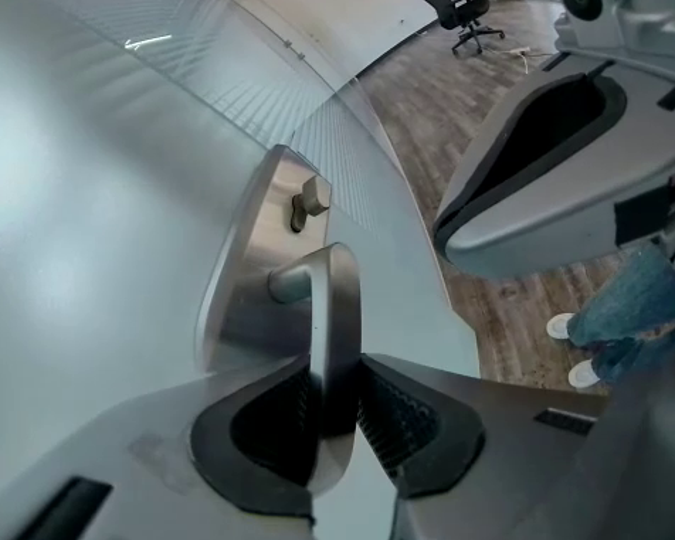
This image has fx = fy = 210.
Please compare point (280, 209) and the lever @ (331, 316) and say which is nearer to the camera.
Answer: The lever @ (331, 316)
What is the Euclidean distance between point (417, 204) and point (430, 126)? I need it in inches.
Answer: 31.2 inches
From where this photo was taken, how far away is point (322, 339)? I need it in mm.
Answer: 90 millimetres
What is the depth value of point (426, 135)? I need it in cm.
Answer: 144.5 centimetres
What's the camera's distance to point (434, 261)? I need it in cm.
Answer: 100.4 centimetres
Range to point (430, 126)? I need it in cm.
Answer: 144.5 centimetres
